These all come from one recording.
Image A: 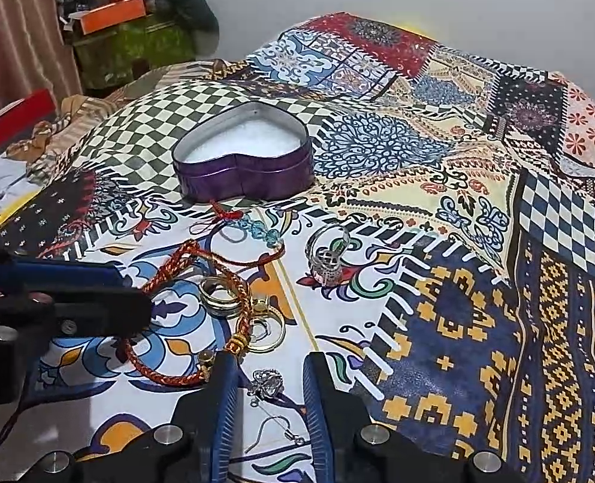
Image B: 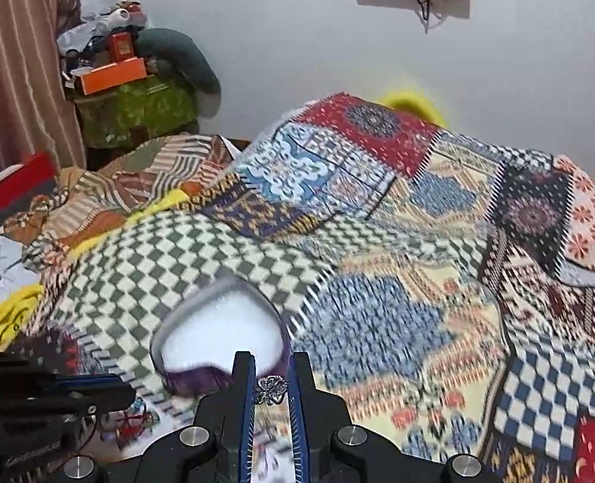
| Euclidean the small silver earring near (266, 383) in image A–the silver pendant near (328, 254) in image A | 7.8 cm |
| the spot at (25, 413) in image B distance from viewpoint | 12.3 cm |
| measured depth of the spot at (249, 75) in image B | 154.0 cm |
